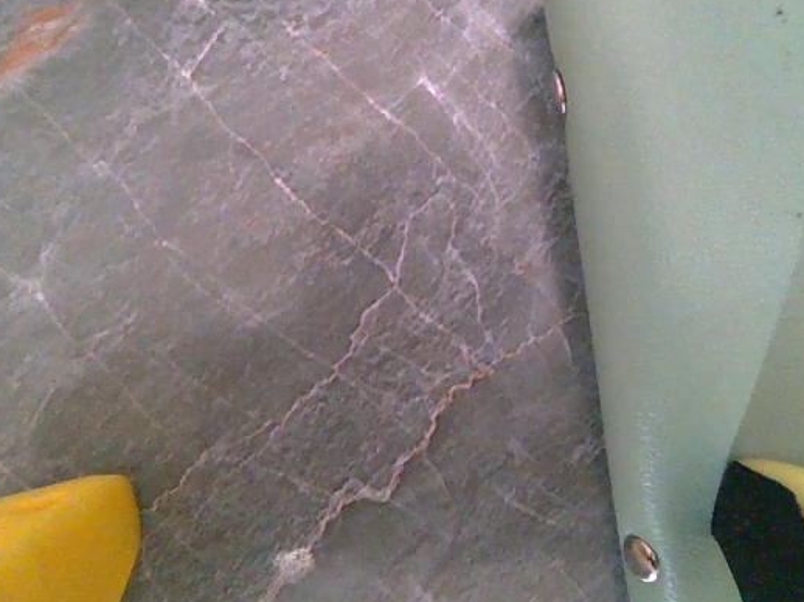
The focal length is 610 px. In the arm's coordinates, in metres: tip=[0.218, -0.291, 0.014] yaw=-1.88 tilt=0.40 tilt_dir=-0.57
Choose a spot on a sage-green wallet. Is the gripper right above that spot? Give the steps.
Sage-green wallet: pixel (741, 51)
Spot straight below the gripper: (425, 476)
Error right in the image: about 0.042 m
Error up in the image: about 0.063 m
Image right, in the arm's axes = (cos(yaw), sin(yaw)) = (cos(-1.88), sin(-1.88)) = (-0.304, -0.953)
Image up, in the arm's axes = (-sin(yaw), cos(yaw)) = (0.953, -0.304)
Move = error right * image right + error up * image up = 0.042 * (-0.304, -0.953) + 0.063 * (0.953, -0.304) = (0.047, -0.059) m
New position = tip + move = (0.218, -0.291) + (0.047, -0.059) = (0.265, -0.350) m
Length of the move = sqrt(0.047^2 + (-0.059)^2) = 0.075 m
Lined up (within 0.02 m)? 0.075 >= 0.02, so no
